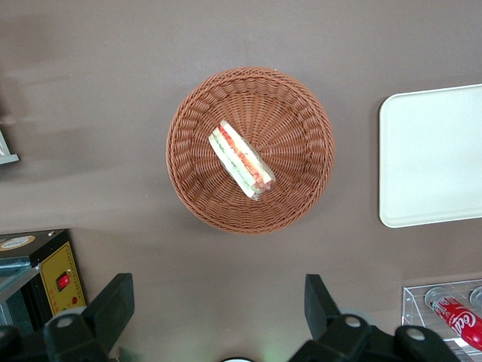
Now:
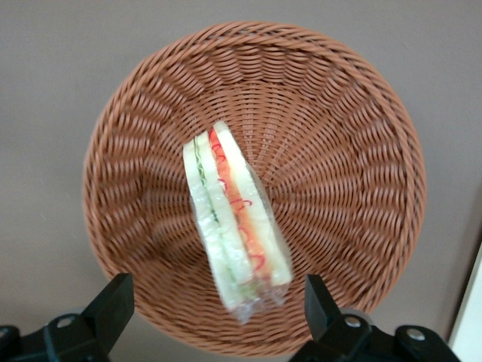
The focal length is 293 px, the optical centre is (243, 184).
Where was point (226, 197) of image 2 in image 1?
[236, 155]
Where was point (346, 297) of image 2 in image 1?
[310, 189]
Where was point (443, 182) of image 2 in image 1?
[349, 115]
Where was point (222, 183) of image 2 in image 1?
[232, 149]
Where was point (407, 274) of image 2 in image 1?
[345, 171]
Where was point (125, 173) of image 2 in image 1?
[184, 159]
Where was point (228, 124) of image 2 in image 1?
[226, 120]
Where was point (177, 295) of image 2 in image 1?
[226, 213]
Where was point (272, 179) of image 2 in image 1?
[256, 141]
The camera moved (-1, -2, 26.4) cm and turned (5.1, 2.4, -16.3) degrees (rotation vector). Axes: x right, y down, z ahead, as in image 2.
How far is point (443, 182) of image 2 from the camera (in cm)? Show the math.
Same point in image 1: (349, 115)
Lens distortion: small
With the camera's turn undone = (349, 115) rotated by (-5.1, -2.4, 16.3) degrees = (345, 172)
Parallax in x = 345 - 443 = -98 px
Pixels from centre = 345 - 243 = 102 px
Depth = (focal length * move right - pixels from centre * move ahead) / parallax = (293 * (-1) - 102 * 26.4) / (-98) = (-293 - 2692.8) / (-98) = -2985.8 / (-98) = 30.5 cm
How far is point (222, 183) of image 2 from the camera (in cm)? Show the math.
Same point in image 1: (232, 149)
Lens distortion: small
With the camera's turn undone = (232, 149) rotated by (-5.1, -2.4, 16.3) degrees = (227, 171)
Parallax in y = 171 - 183 = -12 px
Pixels from centre = 171 - 184 = -13 px
Depth = (focal length * move down - pixels from centre * move ahead) / parallax = (293 * (-2) - (-13) * 26.4) / (-12) = (-586 - (-343.2)) / (-12) = -242.8 / (-12) = 20.2 cm
